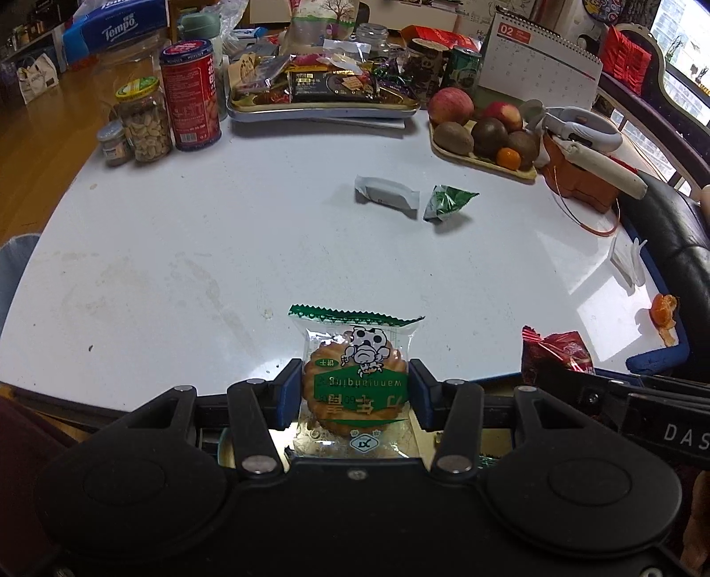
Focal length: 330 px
How far off is the surface at [290, 32] from whoever took this picture? A rough figure will do. Say it as you would aloud.
Answer:
Five hundred forty millimetres
the depth at the surface at [341, 49]? A rough figure will do. Say it as you would aloud.
Answer:
Four hundred sixty-eight millimetres
Tell me how far into the scene the surface at [296, 297] sits, measured from the camera. A rough figure will do. Say it as you would aloud.
Answer:
Three hundred seven millimetres
closest to cam between the surface at [412, 243] and the surface at [404, 24]?
Answer:
The surface at [412, 243]
How far off is the surface at [271, 169] from whoever took this picture? A rough figure will do. Say it as you would aloud.
Answer:
Four hundred four millimetres
How far is the surface at [271, 169] to the surface at [290, 32]? A rough figure will do. Say it as you would aloud.
Answer:
Four hundred fifteen millimetres
From this vantage point, how far off is the surface at [404, 402]? A rough figure will do. Say it as you would aloud.
Answer:
One hundred thirty-seven millimetres
